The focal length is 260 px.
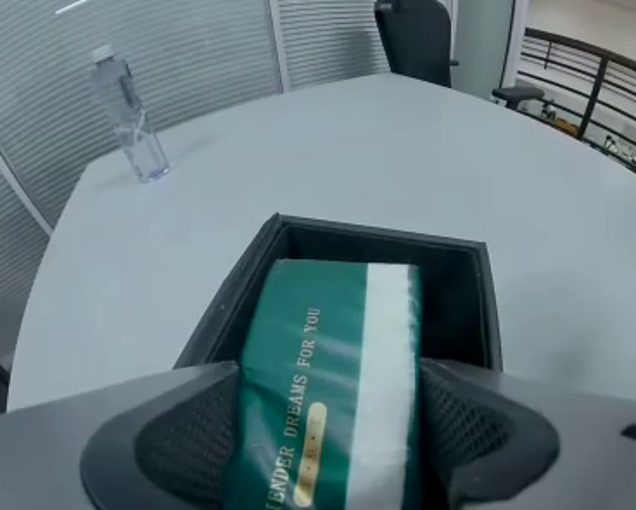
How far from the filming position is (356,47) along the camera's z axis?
3.157ft

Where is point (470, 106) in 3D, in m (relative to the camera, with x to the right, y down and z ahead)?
(0.364, -0.352, 0.509)

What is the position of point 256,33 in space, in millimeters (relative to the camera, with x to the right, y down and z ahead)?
(-228, -799, 751)

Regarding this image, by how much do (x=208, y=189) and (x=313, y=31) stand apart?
94.2 centimetres

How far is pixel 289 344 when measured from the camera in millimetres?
96

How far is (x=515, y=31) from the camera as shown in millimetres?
1410

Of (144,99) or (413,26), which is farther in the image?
(144,99)

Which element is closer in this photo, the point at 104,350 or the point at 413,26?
the point at 104,350

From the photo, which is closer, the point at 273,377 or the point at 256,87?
the point at 273,377

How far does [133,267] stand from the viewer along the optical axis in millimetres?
267

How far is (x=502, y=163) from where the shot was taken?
33.7 centimetres

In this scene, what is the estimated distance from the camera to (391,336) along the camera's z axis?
3.69 inches

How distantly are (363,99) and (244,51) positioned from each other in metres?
0.561

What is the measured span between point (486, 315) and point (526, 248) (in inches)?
7.78

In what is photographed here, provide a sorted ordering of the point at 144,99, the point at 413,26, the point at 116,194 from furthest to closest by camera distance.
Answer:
the point at 144,99 → the point at 413,26 → the point at 116,194

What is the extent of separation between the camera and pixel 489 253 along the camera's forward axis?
9.07 inches

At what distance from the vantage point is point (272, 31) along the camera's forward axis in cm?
76.9

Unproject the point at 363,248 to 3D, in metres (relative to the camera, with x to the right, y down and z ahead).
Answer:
(0.025, -0.004, 0.140)

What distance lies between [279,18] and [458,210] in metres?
0.989

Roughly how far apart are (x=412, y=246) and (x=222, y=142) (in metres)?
0.469

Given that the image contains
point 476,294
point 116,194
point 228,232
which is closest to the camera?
point 476,294

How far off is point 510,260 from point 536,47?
2.922 metres

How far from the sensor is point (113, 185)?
0.412 metres
